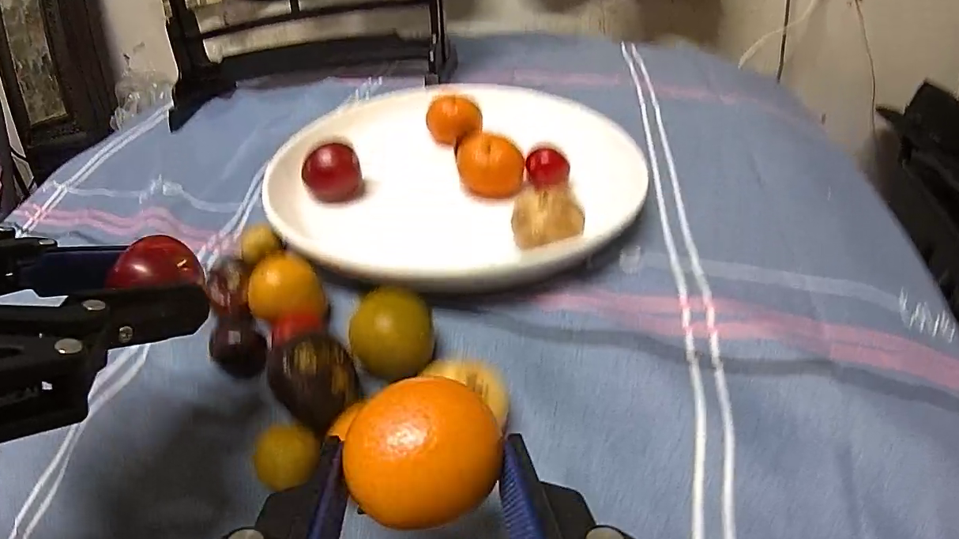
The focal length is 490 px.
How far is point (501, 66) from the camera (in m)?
0.498
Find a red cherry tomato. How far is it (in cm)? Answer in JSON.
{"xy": [159, 258], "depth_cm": 15.3}
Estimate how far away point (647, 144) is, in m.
0.345
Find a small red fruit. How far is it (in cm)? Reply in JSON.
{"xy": [330, 168], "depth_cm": 30.2}
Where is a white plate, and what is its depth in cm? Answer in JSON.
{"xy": [414, 229], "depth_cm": 29.6}
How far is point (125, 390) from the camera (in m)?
0.232
